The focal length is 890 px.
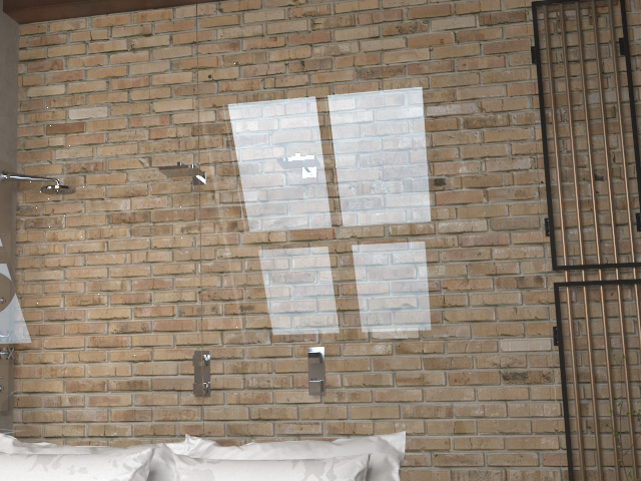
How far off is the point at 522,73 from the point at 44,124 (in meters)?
2.11

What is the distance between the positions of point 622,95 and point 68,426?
3130 millimetres

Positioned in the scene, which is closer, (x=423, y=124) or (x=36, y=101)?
(x=423, y=124)

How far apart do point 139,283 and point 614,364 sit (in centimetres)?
232

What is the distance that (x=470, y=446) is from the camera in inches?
139

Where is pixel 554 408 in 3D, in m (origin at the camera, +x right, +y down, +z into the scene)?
(0.90, 0.64, 3.52)

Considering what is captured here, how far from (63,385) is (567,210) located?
2589 mm

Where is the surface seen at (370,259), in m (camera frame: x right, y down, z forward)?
(0.20, 0.08, 3.69)

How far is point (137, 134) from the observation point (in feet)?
12.8

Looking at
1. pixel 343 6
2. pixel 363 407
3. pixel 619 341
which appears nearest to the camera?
pixel 363 407

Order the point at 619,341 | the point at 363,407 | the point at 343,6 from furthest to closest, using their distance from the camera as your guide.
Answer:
1. the point at 619,341
2. the point at 343,6
3. the point at 363,407

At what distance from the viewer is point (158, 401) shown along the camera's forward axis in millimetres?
3738

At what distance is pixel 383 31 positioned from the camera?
3812mm

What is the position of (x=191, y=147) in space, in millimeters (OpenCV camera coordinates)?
(-565, -407, 3866)

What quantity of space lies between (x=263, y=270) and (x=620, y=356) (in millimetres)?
1871

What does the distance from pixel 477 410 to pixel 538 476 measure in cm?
33

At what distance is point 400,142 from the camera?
3.74m

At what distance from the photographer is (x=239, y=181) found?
3814 mm

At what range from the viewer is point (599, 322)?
176 inches

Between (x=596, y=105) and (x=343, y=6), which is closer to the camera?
(x=343, y=6)

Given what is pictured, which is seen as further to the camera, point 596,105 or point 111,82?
point 596,105

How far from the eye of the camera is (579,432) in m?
4.42

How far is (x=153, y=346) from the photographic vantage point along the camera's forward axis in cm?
377
